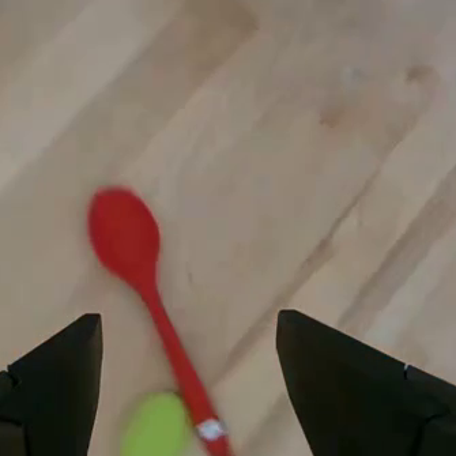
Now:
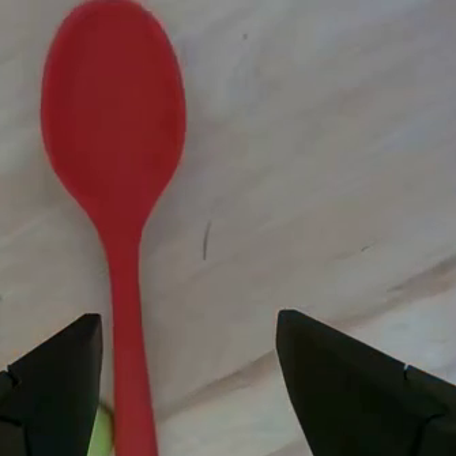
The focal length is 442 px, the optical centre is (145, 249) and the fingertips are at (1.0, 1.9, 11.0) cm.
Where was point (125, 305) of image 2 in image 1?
[162, 322]
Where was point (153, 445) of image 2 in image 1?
[209, 406]
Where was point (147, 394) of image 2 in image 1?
[195, 376]
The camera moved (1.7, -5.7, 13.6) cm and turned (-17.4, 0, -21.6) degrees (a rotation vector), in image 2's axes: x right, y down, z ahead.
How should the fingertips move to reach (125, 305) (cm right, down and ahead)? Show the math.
In image 1: (162, 322)
Lens distortion: small
Corrected for the turn = (162, 322) rotated by (17.4, 0, 21.6) degrees = (159, 191)
Shift in y = 191 - 305 = -114 px
Pixels from centre = 191 - 249 = -58 px
Depth = (focal length × move down - pixels from centre × move ahead) / shift = (442 × (-5.7) - (-58) × 13.6) / (-114) = (-2519.4 - (-788.8)) / (-114) = -1730.6 / (-114) = 15.2 cm
Right of the camera = (x - centre x) × depth / focal length = (125 - 145) × 15.2 / 442 = -0.7 cm
Down from the camera = (y - centre y) × depth / focal length = (305 - 249) × 15.2 / 442 = 1.9 cm
From the fingertips = (right, down, depth) - fingertips = (-0.7, 1.9, 15.2) - (1.0, 1.9, 11.0) = (-1.7, 0.0, 4.2) cm
Between the fingers? no
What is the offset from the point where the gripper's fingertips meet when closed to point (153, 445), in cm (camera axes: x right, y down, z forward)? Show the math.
In image 1: (209, 406)
Lens distortion: small
Corrected for the turn = (209, 406) rotated by (17.4, 0, 21.6) degrees = (171, 280)
Shift in y = 280 - 445 = -165 px
Pixels from centre = 280 - 249 = 31 px
Depth = (focal length × move down - pixels from centre × move ahead) / shift = (442 × (-5.7) - 31 × 13.6) / (-165) = (-2519.4 - 421.6) / (-165) = -2941 / (-165) = 17.8 cm
Right of the camera = (x - centre x) × depth / focal length = (153 - 145) × 17.8 / 442 = 0.3 cm
Down from the camera = (y - centre y) × depth / focal length = (445 - 249) × 17.8 / 442 = 7.9 cm
From the fingertips = (right, down, depth) - fingertips = (0.3, 7.9, 17.8) - (1.0, 1.9, 11.0) = (-0.7, 6.0, 6.8) cm
Between the fingers? no
